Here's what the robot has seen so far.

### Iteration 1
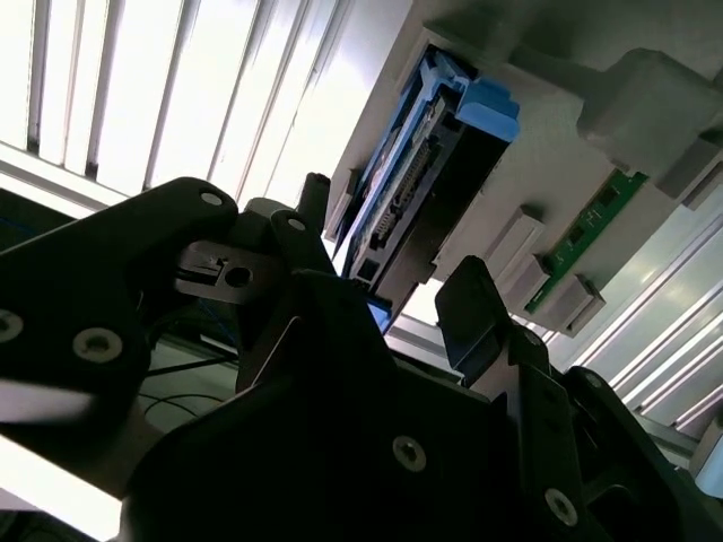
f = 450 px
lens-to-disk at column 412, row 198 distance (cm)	13.7

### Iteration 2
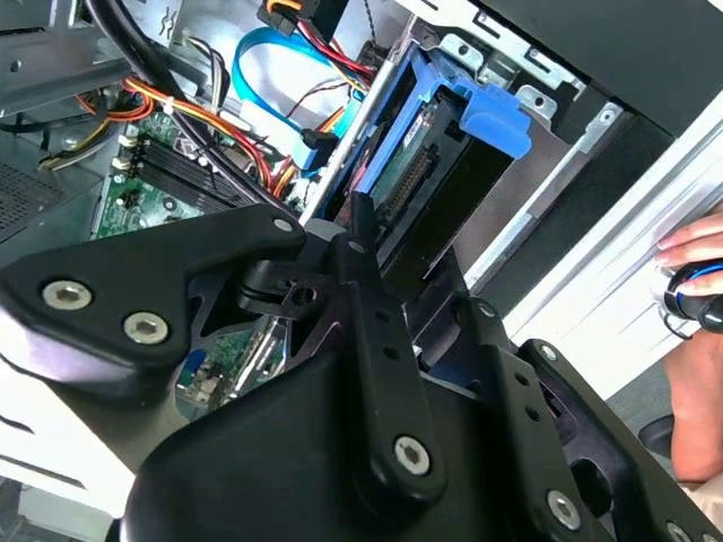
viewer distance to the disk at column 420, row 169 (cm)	12.9
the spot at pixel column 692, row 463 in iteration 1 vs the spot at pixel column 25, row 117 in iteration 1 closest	spot at pixel column 25, row 117 in iteration 1
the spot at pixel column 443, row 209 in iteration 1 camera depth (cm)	13.7
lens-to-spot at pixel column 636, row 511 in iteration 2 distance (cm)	8.3
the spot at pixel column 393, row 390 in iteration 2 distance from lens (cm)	7.4
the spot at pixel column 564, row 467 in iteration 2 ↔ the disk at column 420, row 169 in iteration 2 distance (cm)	8.4
